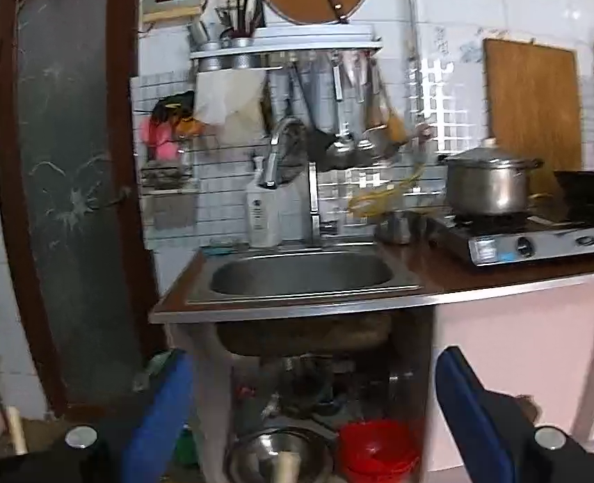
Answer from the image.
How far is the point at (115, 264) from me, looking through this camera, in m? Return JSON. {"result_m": 1.44}
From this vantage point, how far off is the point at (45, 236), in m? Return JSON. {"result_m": 1.42}
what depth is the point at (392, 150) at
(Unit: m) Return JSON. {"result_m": 1.31}
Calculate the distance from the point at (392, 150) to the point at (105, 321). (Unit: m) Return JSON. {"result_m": 1.20}
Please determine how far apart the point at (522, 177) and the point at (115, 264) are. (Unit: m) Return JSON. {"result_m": 1.34}
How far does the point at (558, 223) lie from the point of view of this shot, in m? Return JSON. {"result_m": 1.02}
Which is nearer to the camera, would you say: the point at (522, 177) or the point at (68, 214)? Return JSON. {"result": "point at (522, 177)"}
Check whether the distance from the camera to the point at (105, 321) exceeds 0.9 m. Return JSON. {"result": true}
